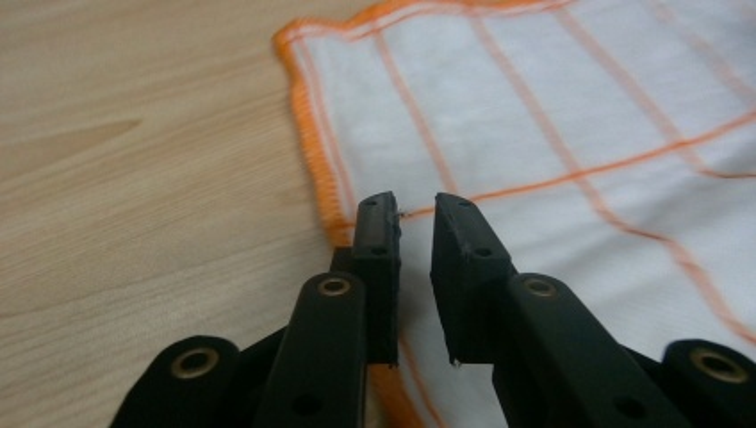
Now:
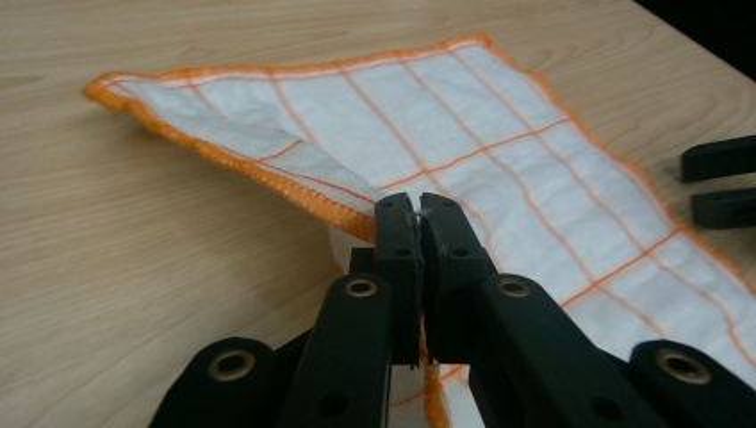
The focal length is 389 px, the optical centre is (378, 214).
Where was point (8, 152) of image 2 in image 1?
[107, 243]
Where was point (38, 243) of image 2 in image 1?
hidden
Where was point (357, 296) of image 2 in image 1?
on the gripper
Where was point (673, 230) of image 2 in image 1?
out of view
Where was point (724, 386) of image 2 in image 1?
on the gripper
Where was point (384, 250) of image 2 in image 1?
on the gripper
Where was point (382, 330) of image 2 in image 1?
on the gripper
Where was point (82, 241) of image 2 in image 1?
hidden
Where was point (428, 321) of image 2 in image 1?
on the gripper
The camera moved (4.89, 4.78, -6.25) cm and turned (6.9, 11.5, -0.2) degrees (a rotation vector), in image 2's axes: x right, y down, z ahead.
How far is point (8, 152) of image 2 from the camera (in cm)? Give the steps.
In image 1: (107, 243)
Lens distortion: small
Corrected for the turn = (107, 243) rotated by (-6.9, -11.5, 0.2) degrees = (-37, 300)
Shift in y = 300 - 152 = 148 px
Pixels from centre = 300 - 214 = 86 px
Depth = (focal length * move down - pixels from centre * move ahead) / shift = (389 * 4.78 - 86 * (-6.25)) / 148 = (1859.42 - (-537.5)) / 148 = 2396.92 / 148 = 16.2 cm
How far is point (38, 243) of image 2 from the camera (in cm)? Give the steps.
In image 1: hidden, so can't triangulate
Depth by eye ~ 14.2 cm
